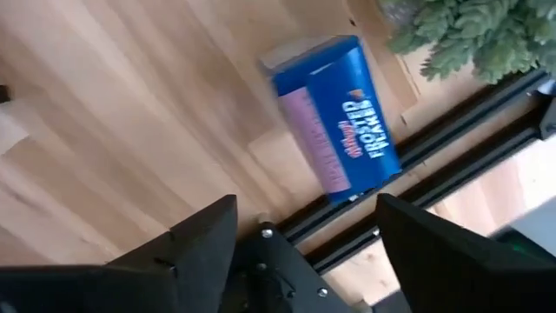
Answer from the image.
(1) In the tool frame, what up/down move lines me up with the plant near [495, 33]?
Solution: 6.5 centimeters up.
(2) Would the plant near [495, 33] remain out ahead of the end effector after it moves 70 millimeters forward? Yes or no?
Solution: No.
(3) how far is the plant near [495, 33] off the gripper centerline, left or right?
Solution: 9.6 centimeters right.
